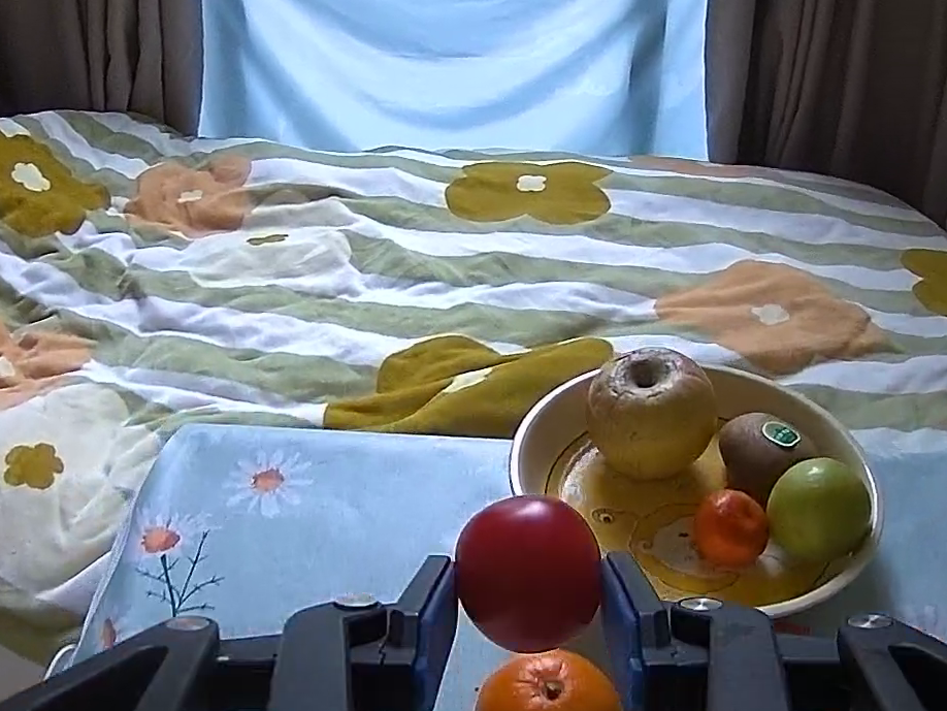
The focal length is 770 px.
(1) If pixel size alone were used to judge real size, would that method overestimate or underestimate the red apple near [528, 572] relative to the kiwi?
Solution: overestimate
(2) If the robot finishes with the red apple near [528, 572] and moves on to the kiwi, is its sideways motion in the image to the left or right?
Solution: right
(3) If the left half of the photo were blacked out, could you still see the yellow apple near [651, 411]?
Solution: yes
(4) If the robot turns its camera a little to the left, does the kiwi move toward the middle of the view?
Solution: no
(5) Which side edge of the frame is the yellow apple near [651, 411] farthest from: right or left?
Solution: left
